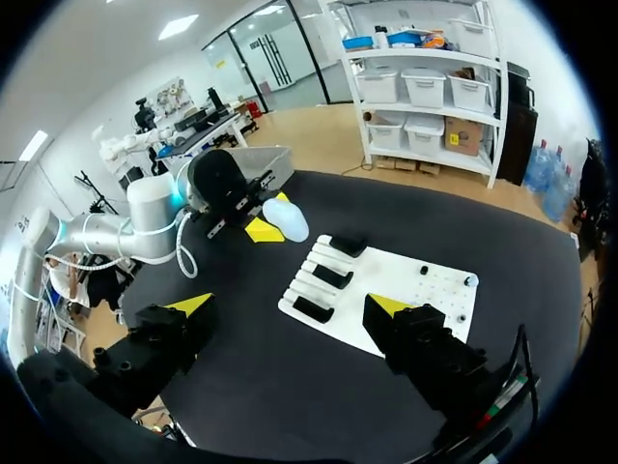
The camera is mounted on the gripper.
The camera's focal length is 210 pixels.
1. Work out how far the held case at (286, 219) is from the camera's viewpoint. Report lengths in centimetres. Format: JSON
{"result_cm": 20.5}
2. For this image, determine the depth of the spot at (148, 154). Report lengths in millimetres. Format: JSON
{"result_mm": 2655}
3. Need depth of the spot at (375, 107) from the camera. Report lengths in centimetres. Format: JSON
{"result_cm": 125.7}
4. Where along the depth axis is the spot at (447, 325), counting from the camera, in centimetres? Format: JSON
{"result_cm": 20.0}
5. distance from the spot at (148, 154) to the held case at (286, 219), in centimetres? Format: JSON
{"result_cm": 372.8}
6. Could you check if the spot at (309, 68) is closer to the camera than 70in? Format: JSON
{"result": false}
